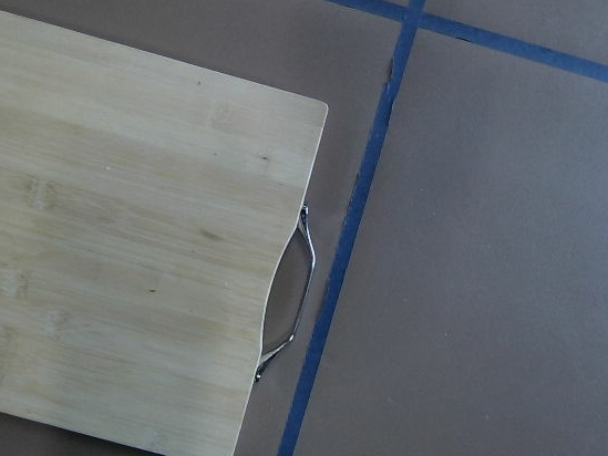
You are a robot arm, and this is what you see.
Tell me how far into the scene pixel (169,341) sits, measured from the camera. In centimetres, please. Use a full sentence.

Pixel (169,341) is at a depth of 31.8 cm.

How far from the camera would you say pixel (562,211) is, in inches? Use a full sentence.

From the lens, pixel (562,211) is about 13.5 in away.

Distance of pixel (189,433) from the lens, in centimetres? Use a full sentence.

Pixel (189,433) lies at roughly 32.2 cm from the camera.

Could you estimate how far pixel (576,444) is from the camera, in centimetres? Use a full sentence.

Pixel (576,444) is at a depth of 34.8 cm.

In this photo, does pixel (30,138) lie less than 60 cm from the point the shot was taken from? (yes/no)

Yes

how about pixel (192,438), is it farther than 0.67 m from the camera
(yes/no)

No

